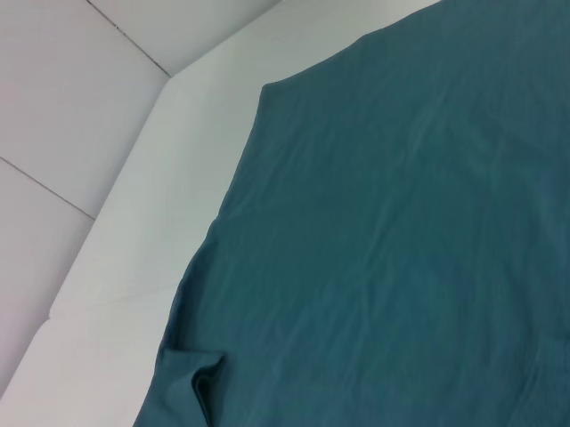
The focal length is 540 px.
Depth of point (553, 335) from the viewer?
0.309 m.
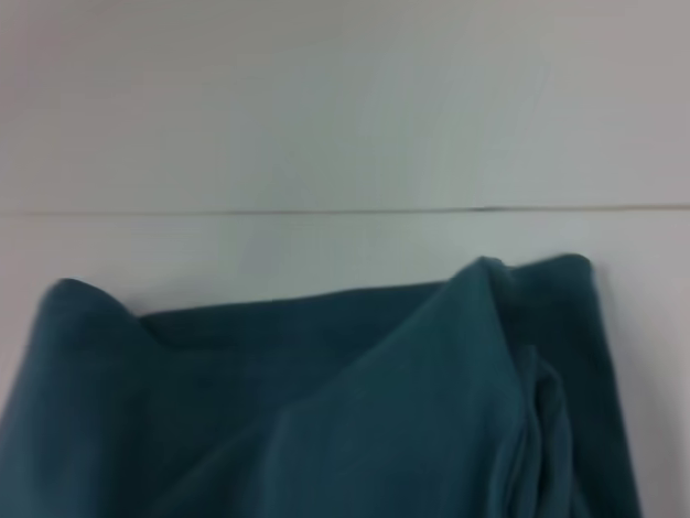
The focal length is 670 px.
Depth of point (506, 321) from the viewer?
0.274 m.
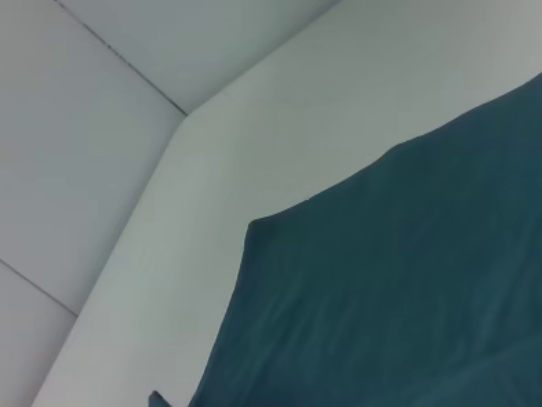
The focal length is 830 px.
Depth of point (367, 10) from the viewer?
0.952 m.
